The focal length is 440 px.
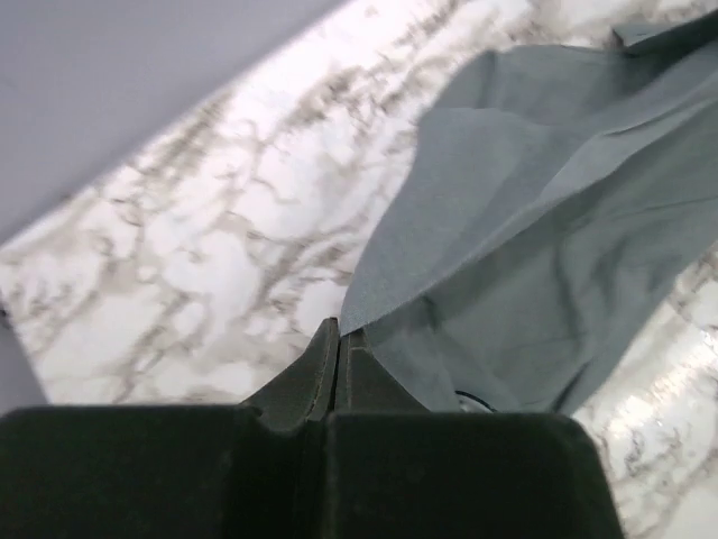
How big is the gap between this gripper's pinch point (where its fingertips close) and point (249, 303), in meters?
0.280

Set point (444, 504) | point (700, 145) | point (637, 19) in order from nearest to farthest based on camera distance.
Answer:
point (444, 504) < point (700, 145) < point (637, 19)

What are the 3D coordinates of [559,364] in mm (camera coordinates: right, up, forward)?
(159, -72, 353)

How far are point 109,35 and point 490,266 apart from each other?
1.208ft

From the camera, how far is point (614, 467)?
0.346 metres

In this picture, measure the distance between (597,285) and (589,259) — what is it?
0.022 m

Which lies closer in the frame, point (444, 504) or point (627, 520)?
point (444, 504)

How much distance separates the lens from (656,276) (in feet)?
1.193

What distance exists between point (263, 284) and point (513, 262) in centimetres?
22.5

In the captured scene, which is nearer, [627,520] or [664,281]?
[627,520]

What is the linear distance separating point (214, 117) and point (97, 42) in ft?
0.400

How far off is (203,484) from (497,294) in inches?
13.96

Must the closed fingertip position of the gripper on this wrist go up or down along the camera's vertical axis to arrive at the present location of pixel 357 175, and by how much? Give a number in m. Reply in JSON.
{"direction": "up", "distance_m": 0.114}

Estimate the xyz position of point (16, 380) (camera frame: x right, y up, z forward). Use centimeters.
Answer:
(-34.5, -10.5, 43.3)

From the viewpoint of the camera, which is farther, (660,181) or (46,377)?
(46,377)

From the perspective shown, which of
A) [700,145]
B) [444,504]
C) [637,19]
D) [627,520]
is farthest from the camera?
[637,19]

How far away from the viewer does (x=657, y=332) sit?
1.187 ft

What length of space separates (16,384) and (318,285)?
319 millimetres

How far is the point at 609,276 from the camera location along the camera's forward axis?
362mm

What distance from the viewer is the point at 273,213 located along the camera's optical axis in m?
0.426

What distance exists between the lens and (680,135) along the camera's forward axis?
35.9 centimetres

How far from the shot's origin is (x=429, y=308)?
1.170ft

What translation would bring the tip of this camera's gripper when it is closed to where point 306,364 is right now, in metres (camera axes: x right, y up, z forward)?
(-0.006, -0.002, -0.047)

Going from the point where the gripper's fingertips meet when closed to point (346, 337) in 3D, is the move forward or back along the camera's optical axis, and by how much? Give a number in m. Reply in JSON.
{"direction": "back", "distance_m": 0.024}

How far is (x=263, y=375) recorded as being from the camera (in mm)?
396

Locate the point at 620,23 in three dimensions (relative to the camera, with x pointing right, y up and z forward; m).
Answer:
(0.251, 0.244, 0.421)

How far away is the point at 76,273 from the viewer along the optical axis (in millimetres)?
440
